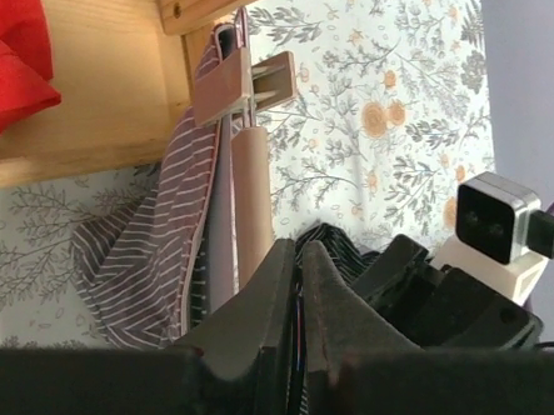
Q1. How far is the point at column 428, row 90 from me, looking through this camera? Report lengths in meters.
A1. 0.648 meters.

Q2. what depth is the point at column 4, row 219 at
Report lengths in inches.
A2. 14.2 inches.

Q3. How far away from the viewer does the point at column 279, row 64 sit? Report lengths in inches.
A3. 8.1 inches.

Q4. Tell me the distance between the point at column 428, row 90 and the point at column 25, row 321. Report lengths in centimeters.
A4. 50.1 centimeters.

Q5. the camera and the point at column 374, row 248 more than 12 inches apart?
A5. Yes.

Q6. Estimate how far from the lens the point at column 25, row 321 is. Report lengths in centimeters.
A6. 37.2 centimeters.

